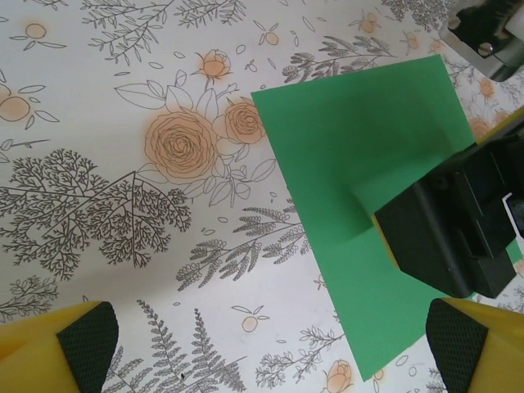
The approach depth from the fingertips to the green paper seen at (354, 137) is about 15 centimeters.
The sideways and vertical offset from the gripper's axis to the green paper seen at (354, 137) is 6 centimeters to the right and 1 centimeter up.
